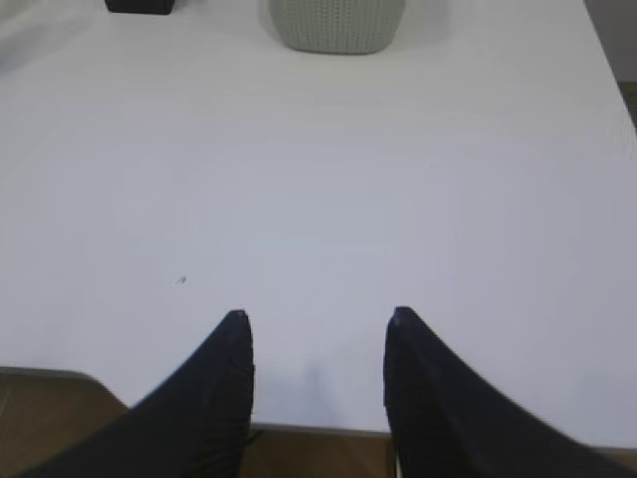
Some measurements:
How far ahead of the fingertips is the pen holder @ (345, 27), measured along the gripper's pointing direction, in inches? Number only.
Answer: 16.7
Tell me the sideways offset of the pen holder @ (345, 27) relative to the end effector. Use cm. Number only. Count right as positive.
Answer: 3.8
